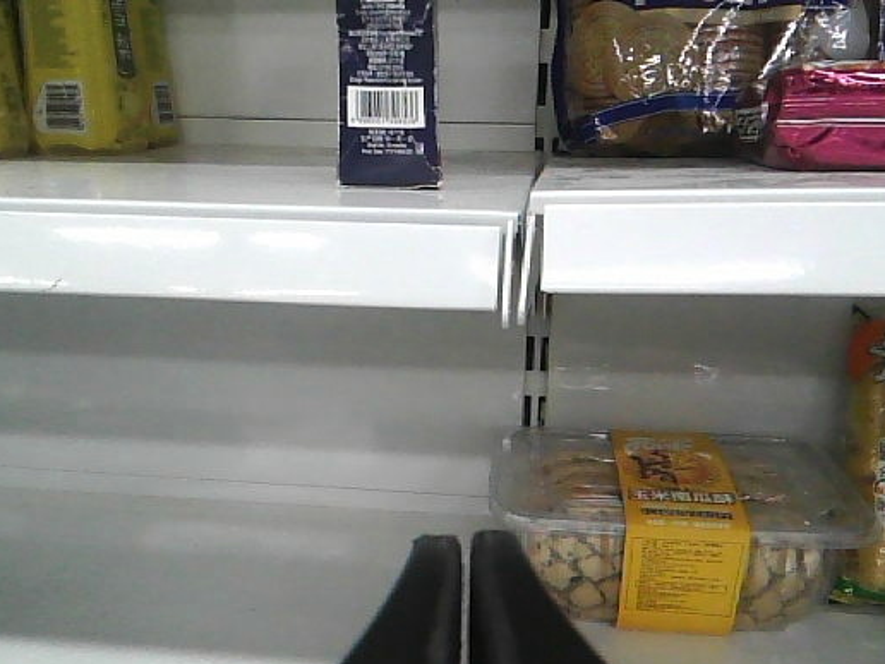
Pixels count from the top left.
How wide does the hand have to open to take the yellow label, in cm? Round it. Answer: About 7 cm.
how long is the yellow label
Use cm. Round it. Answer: About 14 cm.
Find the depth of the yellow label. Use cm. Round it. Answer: About 51 cm.
